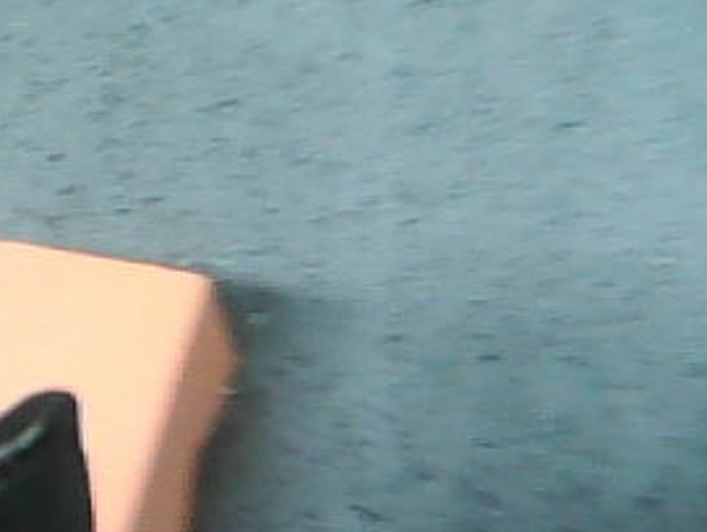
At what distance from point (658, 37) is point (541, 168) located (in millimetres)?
52

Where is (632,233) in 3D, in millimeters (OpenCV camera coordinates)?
(70, -8, 319)

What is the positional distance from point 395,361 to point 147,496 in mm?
81

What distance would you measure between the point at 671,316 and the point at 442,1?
0.105 metres

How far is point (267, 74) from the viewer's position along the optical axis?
335 mm

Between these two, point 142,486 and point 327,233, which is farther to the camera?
point 327,233

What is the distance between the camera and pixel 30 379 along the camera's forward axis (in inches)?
9.66

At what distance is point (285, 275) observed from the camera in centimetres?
31.7

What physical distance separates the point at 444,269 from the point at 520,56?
0.211 feet

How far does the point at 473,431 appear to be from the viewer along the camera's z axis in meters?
0.302

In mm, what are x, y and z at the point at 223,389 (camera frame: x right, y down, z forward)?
(-29, 28, 303)

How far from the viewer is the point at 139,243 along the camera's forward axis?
320 mm

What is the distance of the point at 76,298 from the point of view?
0.251m

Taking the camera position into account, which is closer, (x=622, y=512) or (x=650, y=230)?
(x=622, y=512)

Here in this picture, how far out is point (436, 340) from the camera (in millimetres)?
310

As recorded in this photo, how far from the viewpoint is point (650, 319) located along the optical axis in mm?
311

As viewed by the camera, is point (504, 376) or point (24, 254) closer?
point (24, 254)

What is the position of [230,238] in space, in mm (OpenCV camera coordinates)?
(-29, -7, 320)

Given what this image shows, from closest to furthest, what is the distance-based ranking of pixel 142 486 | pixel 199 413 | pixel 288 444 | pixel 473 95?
pixel 142 486 < pixel 199 413 < pixel 288 444 < pixel 473 95

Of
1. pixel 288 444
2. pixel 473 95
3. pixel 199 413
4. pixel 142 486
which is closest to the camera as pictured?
pixel 142 486

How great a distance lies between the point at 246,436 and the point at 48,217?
7.3 centimetres

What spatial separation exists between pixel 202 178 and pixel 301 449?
2.84 inches

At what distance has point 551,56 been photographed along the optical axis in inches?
13.26
